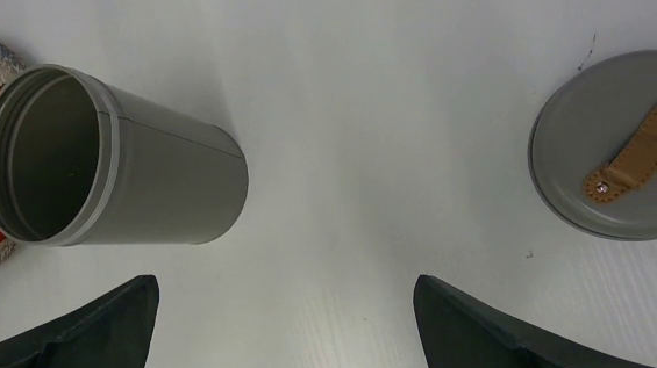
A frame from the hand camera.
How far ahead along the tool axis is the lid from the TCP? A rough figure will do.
I'd say 14 centimetres.
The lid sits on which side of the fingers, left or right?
right
